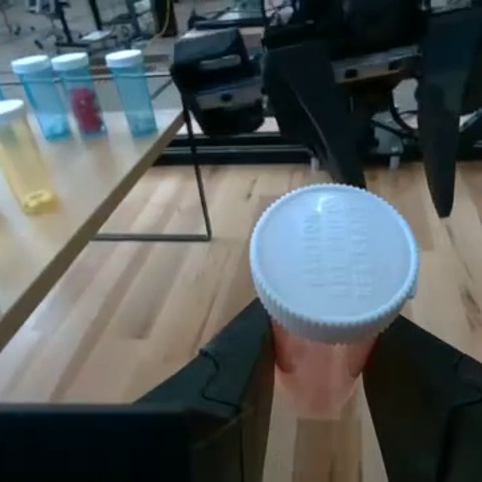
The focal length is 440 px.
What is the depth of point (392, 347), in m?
0.08
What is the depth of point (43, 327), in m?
0.39
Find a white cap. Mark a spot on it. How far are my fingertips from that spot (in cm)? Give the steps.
Where the fingertips would meet: pixel (324, 320), depth ≈ 11.0 cm
White cap: pixel (332, 248), depth ≈ 6.8 cm
Ahead = object depth − fingertip depth = 6.8 − 11.0 = -4.2 cm
Right of the fingertips ≈ -0.3 cm
Down from the fingertips ≈ -1.8 cm
Distance = √(ahead² + right² + down²) = √((-4.2)² + (-0.3)² + (-1.8)²) = 4.6 cm
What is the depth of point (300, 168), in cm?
60.9
